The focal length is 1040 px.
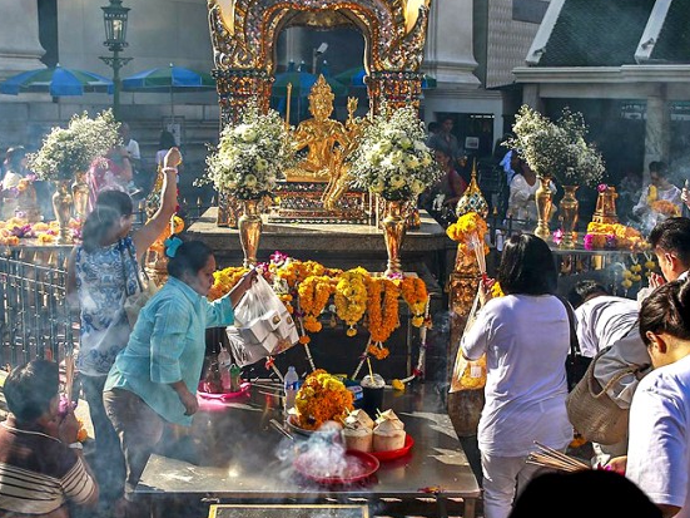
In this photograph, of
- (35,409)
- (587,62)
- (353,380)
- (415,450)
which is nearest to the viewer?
(35,409)

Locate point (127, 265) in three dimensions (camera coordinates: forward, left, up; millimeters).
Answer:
(6841, 1438, -42)

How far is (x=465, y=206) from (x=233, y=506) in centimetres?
507

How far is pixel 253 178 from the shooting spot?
31.3ft

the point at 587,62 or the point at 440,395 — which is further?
the point at 587,62

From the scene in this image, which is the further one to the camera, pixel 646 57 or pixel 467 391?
pixel 646 57

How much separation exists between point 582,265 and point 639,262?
0.61m

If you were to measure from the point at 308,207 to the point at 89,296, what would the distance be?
5.09m

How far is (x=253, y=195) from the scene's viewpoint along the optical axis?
9570 mm

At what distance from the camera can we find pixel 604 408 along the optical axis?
4.40 meters

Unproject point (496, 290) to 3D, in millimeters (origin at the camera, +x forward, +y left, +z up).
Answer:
(7830, -1136, -237)

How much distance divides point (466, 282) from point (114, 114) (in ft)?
38.9

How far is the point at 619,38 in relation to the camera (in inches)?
687

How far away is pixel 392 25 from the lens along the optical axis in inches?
441

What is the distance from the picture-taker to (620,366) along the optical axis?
443 centimetres

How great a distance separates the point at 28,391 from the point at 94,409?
196 centimetres

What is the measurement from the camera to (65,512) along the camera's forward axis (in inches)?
195

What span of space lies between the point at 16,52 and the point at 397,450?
17.2 m

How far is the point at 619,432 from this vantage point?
444 centimetres

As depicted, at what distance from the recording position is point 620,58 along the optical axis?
669 inches

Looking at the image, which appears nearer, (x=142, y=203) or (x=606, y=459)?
(x=606, y=459)

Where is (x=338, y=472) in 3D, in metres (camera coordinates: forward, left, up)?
(5.38, 0.03, -1.11)

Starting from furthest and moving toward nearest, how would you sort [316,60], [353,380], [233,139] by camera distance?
[316,60]
[233,139]
[353,380]
